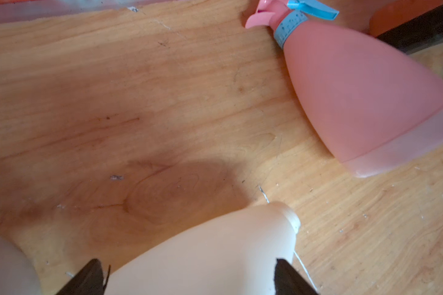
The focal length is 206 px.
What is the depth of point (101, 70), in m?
0.167
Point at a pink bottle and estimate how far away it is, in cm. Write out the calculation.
Pixel: (364, 96)
Endpoints: (249, 17), (429, 149)
Span in pixels = sqrt((429 - 249)**2 + (149 - 17)**2) = 223 px
Actual span ~ 17.6 cm
Depth = focal length * actual span / span in pixels = 206 * 17.6 / 223 = 16.3 cm
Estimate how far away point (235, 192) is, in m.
0.180
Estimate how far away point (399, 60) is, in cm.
15.2
